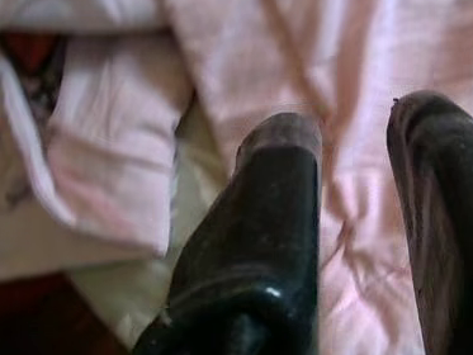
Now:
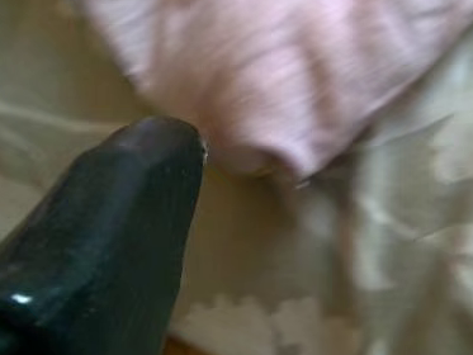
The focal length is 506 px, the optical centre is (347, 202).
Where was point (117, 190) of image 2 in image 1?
on the gripper
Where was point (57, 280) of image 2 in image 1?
on the gripper
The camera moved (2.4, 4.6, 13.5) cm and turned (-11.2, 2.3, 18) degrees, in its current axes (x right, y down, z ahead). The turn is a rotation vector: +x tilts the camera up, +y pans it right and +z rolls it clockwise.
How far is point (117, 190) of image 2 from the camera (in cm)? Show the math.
Match in image 1: it moves with the camera, so can't triangulate
Estimated depth ≈ 6.3 cm
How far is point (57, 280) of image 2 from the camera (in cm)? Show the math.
Match in image 1: it moves with the camera, so can't triangulate
Estimated depth ≈ 5.3 cm
